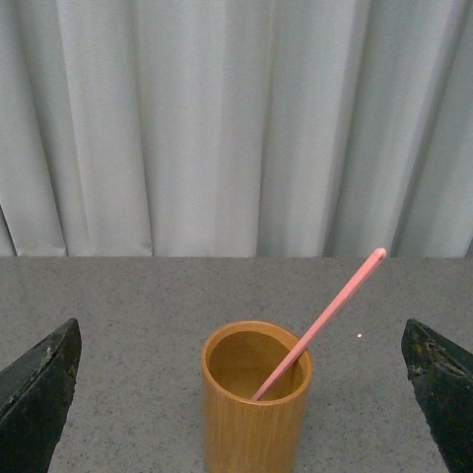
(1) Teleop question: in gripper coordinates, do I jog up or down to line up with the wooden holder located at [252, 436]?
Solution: Down
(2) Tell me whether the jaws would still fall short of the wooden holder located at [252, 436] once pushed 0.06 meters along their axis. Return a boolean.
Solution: True
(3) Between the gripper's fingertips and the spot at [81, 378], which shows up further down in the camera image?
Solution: The spot at [81, 378]
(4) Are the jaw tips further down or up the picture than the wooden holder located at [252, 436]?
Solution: Up
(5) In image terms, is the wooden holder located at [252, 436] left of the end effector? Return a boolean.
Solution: False
